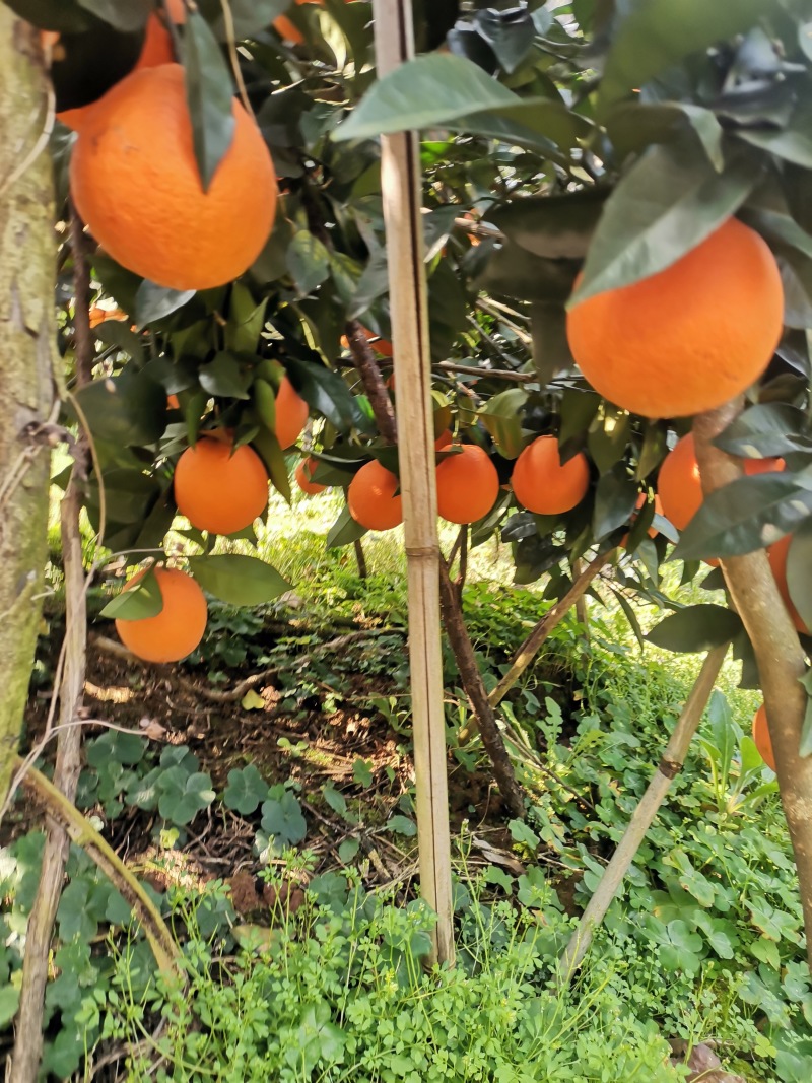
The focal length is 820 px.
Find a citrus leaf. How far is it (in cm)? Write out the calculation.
Position in the image: (423, 96)
Edge pixels: (335, 131), (495, 79)
Apparent size = sqrt((495 - 335)^2 + (131 - 79)^2) = 168 px
True size ≈ 6.3 cm
Distance = focal length * true size / apparent size = 820 * 6.3 / 168 = 30.8 cm
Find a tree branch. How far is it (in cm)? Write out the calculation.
Position in the image: (371, 381)
Edge pixels: (350, 320), (394, 443)
Apparent size = sqrt((394 - 350)^2 + (443 - 320)^2) = 131 px
True size ≈ 10.9 cm
Distance = focal length * true size / apparent size = 820 * 10.9 / 131 = 68.2 cm
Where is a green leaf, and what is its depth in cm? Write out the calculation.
Position in the image: (662, 215)
Edge pixels: (570, 300), (744, 159)
Apparent size = sqrt((744 - 570)^2 + (300 - 159)^2) = 224 px
True size ≈ 8.5 cm
Distance = focal length * true size / apparent size = 820 * 8.5 / 224 = 31.1 cm
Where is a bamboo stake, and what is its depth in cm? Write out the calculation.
Position in the image: (644, 812)
Edge pixels: (562, 985), (728, 644)
Apparent size = sqrt((728 - 562)^2 + (985 - 644)^2) = 379 px
True size ≈ 40.0 cm
Distance = focal length * true size / apparent size = 820 * 40.0 / 379 = 86.5 cm
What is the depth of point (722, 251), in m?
0.344
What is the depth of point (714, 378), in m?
0.357
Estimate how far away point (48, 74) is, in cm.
36.4
